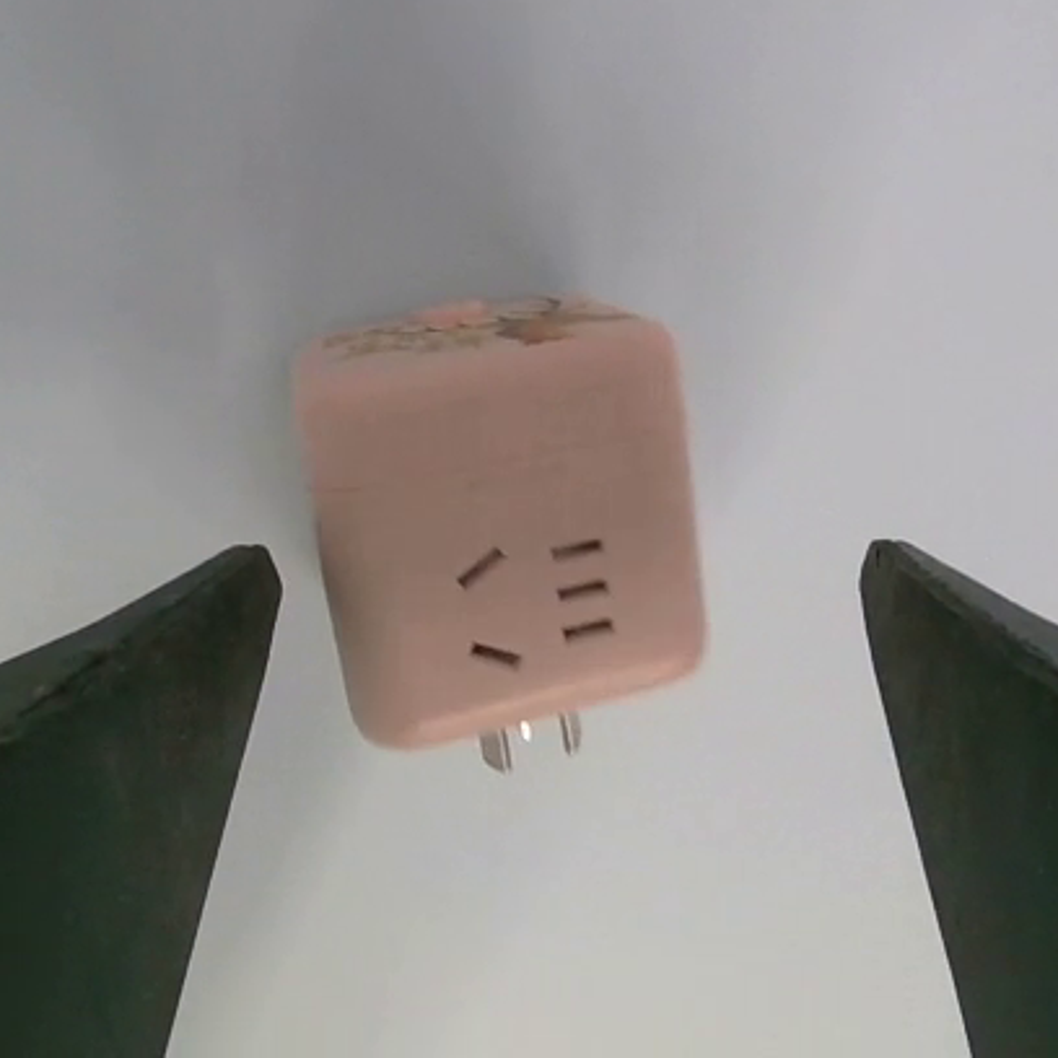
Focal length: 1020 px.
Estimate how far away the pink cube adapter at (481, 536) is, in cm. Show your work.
Real size: about 5.1 cm
Edge pixels: (323, 563), (694, 502)
Apparent size = sqrt((694 - 323)^2 + (563 - 502)^2) = 376 px
Depth = focal length * real size / apparent size = 1020 * 5.1 / 376 = 13.8 cm
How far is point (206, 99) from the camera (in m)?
0.172
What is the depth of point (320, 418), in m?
0.127
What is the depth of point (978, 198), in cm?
21.7
